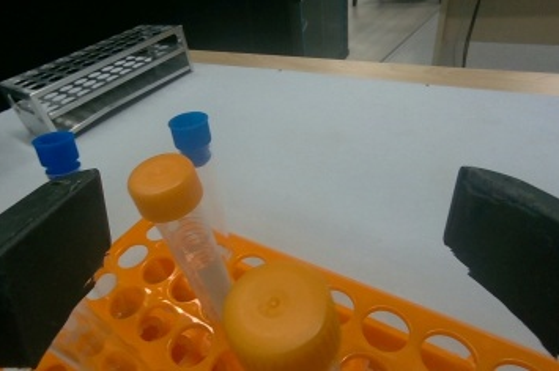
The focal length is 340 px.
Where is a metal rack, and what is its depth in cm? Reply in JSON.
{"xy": [60, 95], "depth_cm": 42.6}
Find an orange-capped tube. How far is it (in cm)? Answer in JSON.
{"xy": [164, 184], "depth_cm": 9.9}
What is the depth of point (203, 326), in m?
0.15
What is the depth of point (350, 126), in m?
0.35
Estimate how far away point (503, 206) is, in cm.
7.0
